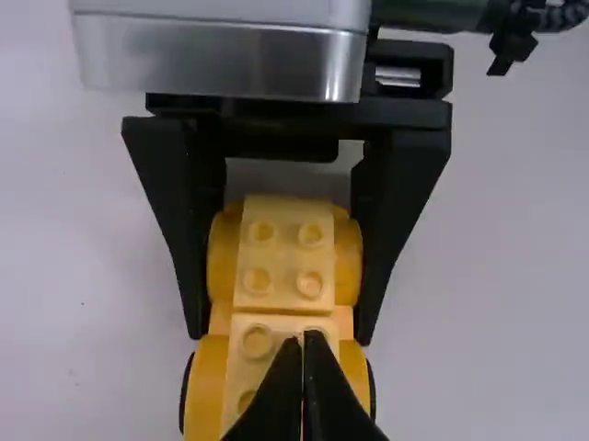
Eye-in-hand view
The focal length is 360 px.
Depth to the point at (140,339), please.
14 cm.
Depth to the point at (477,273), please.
16 cm.
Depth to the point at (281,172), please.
18 cm.
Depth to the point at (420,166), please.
11 cm.
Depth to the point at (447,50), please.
11 cm.
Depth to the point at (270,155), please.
16 cm.
